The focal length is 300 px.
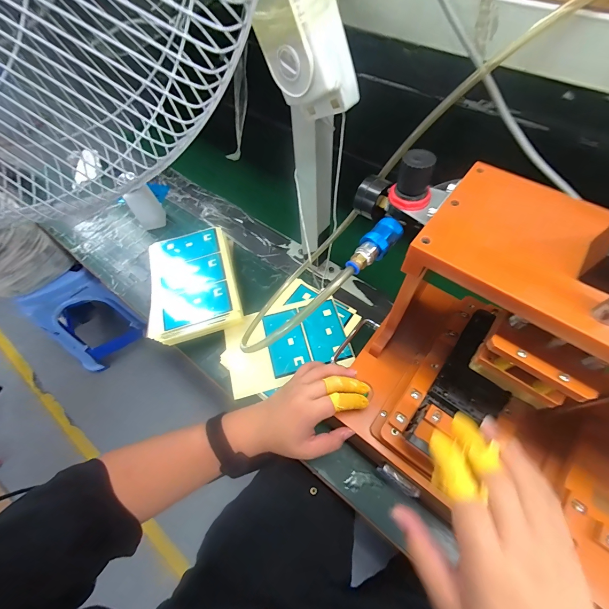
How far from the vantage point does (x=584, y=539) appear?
285 mm

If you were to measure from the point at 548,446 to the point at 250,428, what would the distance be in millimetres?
359

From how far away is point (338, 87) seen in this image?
297 millimetres

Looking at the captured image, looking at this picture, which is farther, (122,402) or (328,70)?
(122,402)

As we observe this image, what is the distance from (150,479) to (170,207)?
656 millimetres

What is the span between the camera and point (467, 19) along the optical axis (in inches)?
9.89

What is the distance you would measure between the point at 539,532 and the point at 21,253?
1.206m

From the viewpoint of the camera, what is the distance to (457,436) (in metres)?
0.232

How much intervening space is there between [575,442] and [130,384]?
63.28 inches

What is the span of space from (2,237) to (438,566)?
1123 millimetres

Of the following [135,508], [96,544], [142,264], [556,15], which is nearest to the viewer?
[556,15]

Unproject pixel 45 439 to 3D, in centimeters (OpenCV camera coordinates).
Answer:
(-120.9, 63.0, 138.8)

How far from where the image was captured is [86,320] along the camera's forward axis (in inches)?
55.52

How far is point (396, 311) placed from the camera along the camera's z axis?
367 mm

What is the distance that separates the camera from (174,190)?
805 mm

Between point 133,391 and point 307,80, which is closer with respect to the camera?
point 307,80

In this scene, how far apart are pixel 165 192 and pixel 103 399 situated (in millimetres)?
1155

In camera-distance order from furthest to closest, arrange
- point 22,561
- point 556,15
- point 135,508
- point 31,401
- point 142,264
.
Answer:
point 31,401, point 142,264, point 135,508, point 22,561, point 556,15

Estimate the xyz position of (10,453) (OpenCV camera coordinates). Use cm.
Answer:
(-132.0, 66.8, 133.3)

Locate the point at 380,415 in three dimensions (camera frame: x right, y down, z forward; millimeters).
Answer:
(97, 142, 380)

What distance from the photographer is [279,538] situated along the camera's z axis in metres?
0.462

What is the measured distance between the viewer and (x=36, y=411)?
54.14 inches

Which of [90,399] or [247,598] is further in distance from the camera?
[90,399]
